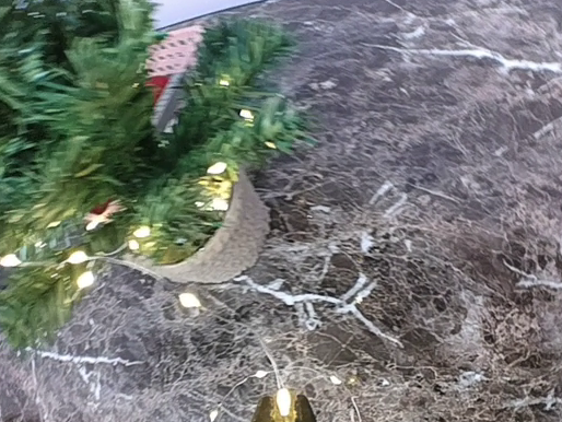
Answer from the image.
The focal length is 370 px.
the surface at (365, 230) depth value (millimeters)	270
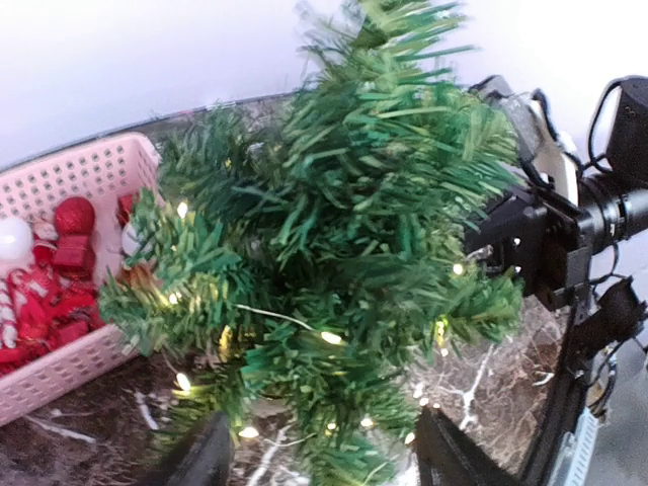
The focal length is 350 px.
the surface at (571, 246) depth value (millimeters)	167
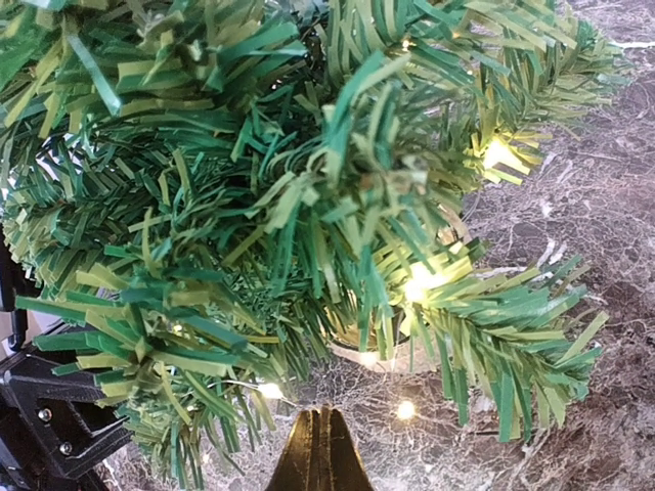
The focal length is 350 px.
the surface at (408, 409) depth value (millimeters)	205
